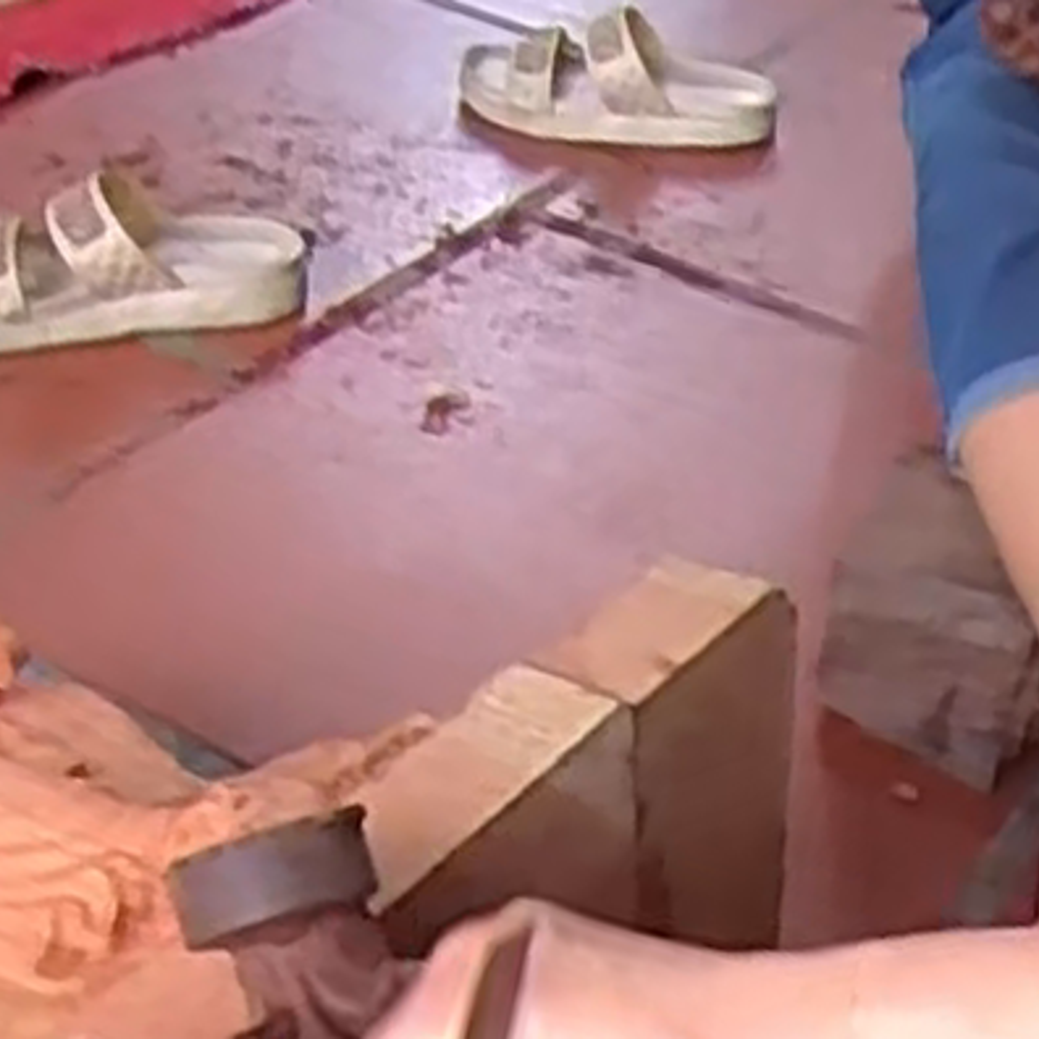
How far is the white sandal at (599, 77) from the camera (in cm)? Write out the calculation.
Opposite edges: (458, 75), (774, 83)
Physical size ≈ 22.4 cm
Size in the image = sqrt((774 - 458)^2 + (83 - 75)^2) = 316 px
Focal length ≈ 1980 px
Distance = focal length * physical size / size in the image = 1980 * 22.4 / 316 = 140.4 cm
